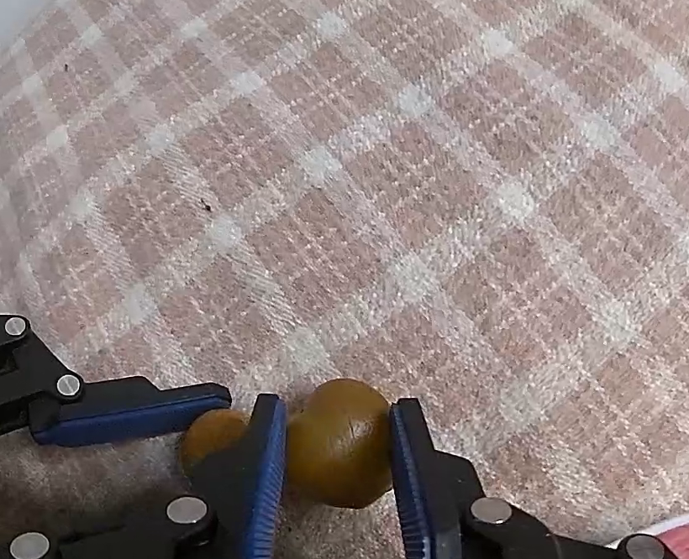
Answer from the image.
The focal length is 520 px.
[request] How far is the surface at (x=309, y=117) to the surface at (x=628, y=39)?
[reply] The distance is about 12.0 cm.
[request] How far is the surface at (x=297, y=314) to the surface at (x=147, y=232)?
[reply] The distance is about 6.5 cm.
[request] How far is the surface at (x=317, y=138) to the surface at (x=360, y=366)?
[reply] The distance is about 7.6 cm.
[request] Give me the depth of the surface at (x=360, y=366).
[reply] About 14.8 cm.
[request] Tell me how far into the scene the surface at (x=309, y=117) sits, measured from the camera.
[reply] Roughly 17.2 cm from the viewpoint.
